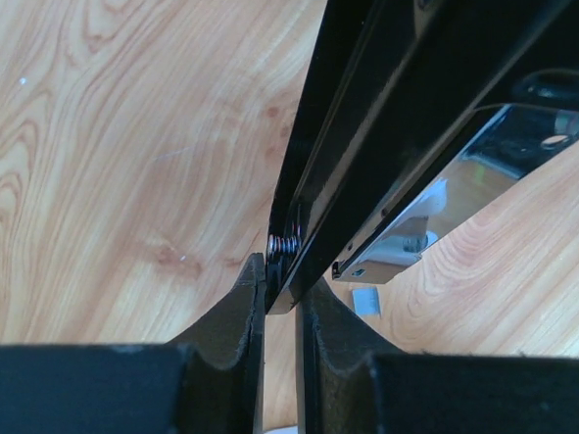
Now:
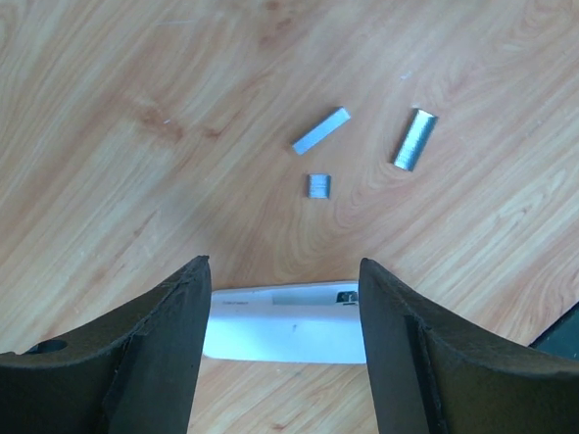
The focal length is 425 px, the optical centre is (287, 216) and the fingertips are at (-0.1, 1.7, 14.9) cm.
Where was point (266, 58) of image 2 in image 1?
[275, 171]
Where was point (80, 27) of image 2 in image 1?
[81, 179]
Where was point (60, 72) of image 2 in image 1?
[70, 226]
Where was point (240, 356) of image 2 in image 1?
out of view
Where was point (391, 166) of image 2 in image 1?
[452, 264]
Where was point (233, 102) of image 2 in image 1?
[249, 225]
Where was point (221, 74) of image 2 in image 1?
[231, 198]
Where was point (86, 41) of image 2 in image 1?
[89, 191]
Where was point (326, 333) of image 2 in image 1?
out of view
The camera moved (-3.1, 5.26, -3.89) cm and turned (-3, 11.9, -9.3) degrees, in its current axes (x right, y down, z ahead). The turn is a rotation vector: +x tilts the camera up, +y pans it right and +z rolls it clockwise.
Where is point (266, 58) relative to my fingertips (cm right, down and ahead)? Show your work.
Match in image 1: (275, 171)
Lens distortion: small
With the camera's turn undone = (275, 171) rotated by (3, -11.9, 9.3) degrees = (194, 138)
Parallax in y = 138 - 58 = 80 px
Pixels from centre = 138 - 216 = -78 px
Depth = (focal length * move down - pixels from centre * move ahead) / parallax = (425 * 5.26 - (-78) * (-3.89)) / 80 = (2235.5 - 303.42) / 80 = 1932.08 / 80 = 24.2 cm
Right of the camera = (x - centre x) * depth / focal length = (266 - 287) * 24.2 / 425 = -1.2 cm
Down from the camera = (y - centre y) * depth / focal length = (58 - 216) * 24.2 / 425 = -9.0 cm
Offset = (right, down, depth) - fingertips = (-1.2, -9.0, 24.2) - (-0.1, 1.7, 14.9) = (-1.1, -10.7, 9.3) cm
Between the fingers? no
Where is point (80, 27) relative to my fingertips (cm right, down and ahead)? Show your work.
Match in image 1: (81, 179)
Lens distortion: small
With the camera's turn undone = (81, 179) rotated by (3, -11.9, 9.3) degrees = (-32, 104)
Parallax in x = -32 - 80 = -112 px
Pixels from centre = -32 - 287 = -319 px
Depth = (focal length * move right - pixels from centre * move ahead) / parallax = (425 * (-3.1) - (-319) * (-3.89)) / (-112) = (-1317.5 - 1240.91) / (-112) = -2558.41 / (-112) = 22.8 cm
Right of the camera: about -11.3 cm
Down from the camera: about -10.3 cm
Offset = (right, down, depth) - fingertips = (-11.3, -10.3, 22.8) - (-0.1, 1.7, 14.9) = (-11.2, -12.0, 7.9) cm
Between the fingers? no
